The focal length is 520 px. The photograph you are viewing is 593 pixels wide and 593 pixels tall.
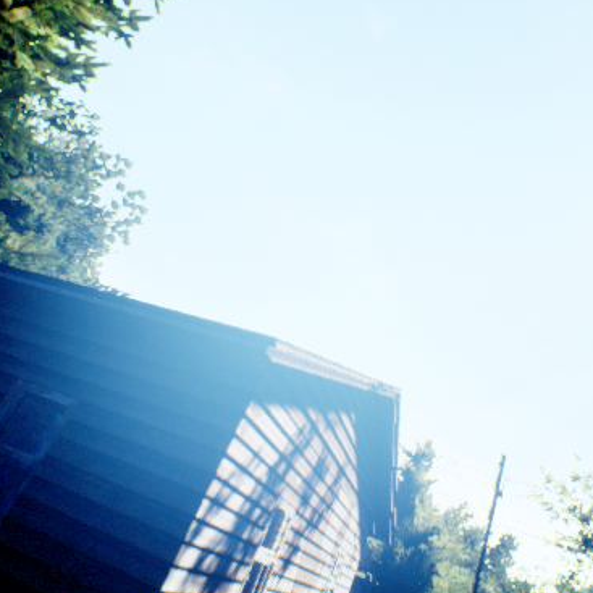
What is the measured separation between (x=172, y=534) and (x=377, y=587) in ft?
54.9

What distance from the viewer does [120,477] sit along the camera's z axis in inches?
232

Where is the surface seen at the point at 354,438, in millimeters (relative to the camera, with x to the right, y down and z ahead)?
(1260, 2987, 10671)

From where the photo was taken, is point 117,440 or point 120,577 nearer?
point 120,577

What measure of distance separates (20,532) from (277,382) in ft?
10.3

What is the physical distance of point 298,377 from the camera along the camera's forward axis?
23.4 feet

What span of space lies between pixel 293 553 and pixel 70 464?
4.24m

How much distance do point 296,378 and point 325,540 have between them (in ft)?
16.4

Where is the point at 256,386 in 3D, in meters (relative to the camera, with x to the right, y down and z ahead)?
(-0.44, 1.07, 6.09)

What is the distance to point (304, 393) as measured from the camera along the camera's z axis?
7485mm

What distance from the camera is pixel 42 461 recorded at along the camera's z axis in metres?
6.25

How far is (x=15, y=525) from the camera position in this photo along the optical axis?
590cm

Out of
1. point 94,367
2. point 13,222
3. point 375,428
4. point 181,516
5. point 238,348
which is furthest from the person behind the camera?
point 13,222

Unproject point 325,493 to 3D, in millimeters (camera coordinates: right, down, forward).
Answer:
(586, 3692, 9578)

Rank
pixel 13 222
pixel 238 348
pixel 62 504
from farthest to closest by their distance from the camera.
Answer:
1. pixel 13 222
2. pixel 62 504
3. pixel 238 348

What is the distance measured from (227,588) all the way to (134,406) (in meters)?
2.56

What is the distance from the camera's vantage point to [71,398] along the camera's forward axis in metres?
6.62

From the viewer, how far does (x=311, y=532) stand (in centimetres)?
926

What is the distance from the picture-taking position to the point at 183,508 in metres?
5.52

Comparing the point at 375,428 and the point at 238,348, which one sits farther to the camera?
the point at 375,428

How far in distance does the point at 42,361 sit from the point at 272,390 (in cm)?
306

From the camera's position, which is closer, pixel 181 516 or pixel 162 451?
pixel 181 516

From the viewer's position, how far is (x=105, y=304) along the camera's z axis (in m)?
5.67
